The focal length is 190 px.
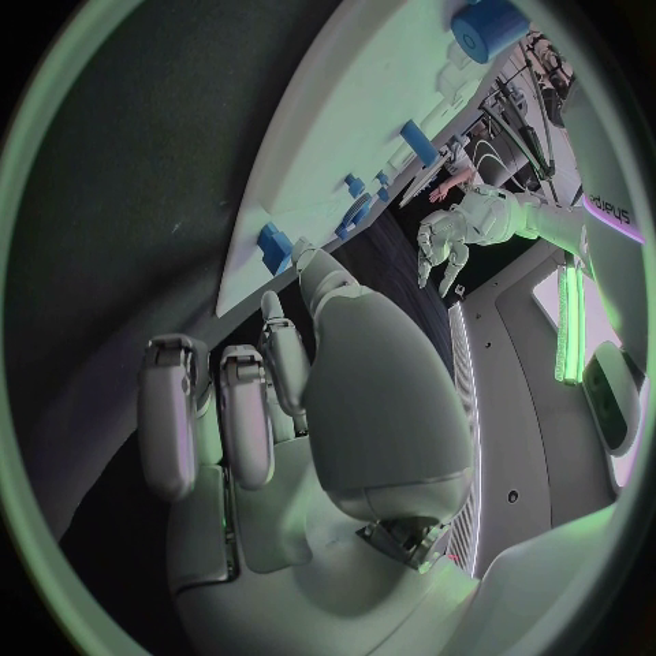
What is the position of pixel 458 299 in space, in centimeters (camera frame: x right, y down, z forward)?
(237.4, -38.3, 268.8)

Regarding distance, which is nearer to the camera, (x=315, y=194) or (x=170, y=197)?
(x=170, y=197)

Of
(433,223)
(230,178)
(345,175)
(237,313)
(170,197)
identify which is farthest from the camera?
(433,223)

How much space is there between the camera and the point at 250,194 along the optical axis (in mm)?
87

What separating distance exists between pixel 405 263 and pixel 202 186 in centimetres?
229.2

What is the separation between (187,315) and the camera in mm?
126

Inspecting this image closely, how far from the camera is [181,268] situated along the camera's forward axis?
8.6 cm

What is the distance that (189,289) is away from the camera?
4.17 inches

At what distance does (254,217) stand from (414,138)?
14.3cm

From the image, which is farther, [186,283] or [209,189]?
[186,283]

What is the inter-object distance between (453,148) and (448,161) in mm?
231

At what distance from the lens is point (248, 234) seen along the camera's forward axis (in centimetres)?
11.3

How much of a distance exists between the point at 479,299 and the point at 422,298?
4.080 feet

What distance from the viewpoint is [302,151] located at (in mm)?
68

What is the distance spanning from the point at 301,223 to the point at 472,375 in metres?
2.199

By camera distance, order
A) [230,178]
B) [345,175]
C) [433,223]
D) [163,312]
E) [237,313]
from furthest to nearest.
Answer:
[433,223], [237,313], [345,175], [163,312], [230,178]

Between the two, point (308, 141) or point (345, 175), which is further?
point (345, 175)

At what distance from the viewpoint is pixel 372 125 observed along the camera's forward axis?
85 millimetres

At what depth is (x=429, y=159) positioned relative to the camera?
0.117 metres

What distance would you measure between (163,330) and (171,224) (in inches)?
2.94

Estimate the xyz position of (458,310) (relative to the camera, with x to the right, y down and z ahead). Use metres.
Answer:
(2.242, -0.217, 2.547)

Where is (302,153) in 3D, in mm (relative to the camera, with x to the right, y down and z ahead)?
(-9, -64, 70)

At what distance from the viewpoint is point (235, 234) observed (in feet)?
0.343
